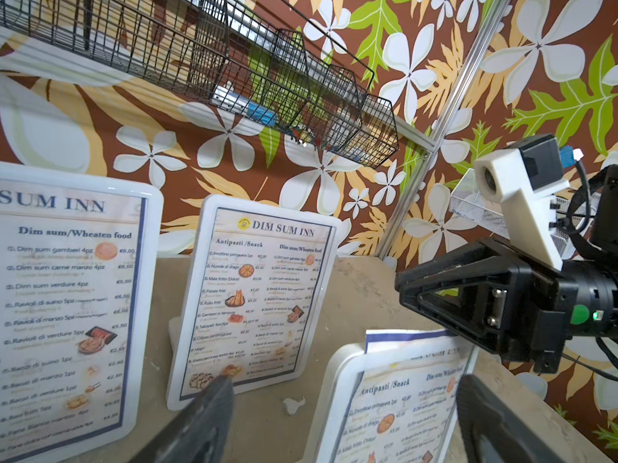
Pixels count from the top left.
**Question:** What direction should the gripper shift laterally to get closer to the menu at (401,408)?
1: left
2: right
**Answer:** 2

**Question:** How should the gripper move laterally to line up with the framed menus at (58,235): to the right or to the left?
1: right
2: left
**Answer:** 2

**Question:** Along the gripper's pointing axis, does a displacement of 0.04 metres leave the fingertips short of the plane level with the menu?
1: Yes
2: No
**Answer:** 1

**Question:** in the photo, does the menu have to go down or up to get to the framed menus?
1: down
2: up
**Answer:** 2

